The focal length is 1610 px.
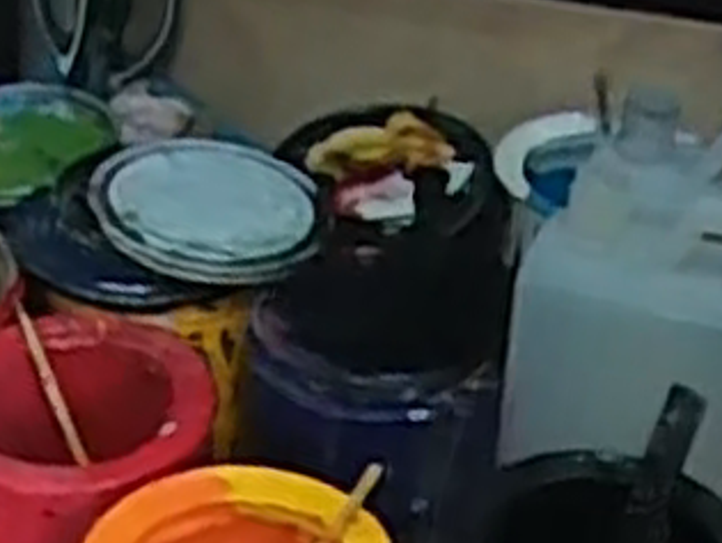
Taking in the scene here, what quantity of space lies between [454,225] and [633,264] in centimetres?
12.0

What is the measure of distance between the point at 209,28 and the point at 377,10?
107 millimetres

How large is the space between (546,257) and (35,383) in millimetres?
211

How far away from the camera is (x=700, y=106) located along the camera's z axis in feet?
2.966

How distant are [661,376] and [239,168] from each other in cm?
22.3

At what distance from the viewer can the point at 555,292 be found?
598 mm

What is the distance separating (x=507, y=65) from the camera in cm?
86.7

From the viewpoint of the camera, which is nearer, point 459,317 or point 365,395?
point 365,395

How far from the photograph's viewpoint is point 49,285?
2.186 ft

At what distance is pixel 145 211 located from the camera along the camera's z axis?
0.681 m

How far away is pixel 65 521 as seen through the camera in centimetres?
58.1

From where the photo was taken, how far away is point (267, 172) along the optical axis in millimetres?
724

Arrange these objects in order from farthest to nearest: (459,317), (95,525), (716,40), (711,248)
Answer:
(716,40)
(459,317)
(711,248)
(95,525)

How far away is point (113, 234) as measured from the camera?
0.670 m

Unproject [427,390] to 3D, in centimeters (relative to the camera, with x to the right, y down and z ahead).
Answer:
(2.6, 4.7, 63.1)

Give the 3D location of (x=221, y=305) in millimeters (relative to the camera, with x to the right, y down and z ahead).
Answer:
(-59, 14, 676)

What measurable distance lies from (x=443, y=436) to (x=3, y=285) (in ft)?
0.646

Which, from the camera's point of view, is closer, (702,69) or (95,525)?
(95,525)

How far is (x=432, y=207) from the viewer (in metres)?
0.722

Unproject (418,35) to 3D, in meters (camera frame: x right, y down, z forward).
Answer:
(0.030, -0.125, 0.864)

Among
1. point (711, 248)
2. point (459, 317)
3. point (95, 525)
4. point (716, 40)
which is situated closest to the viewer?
point (95, 525)

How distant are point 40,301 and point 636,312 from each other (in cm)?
24.5

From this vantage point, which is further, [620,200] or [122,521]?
[620,200]
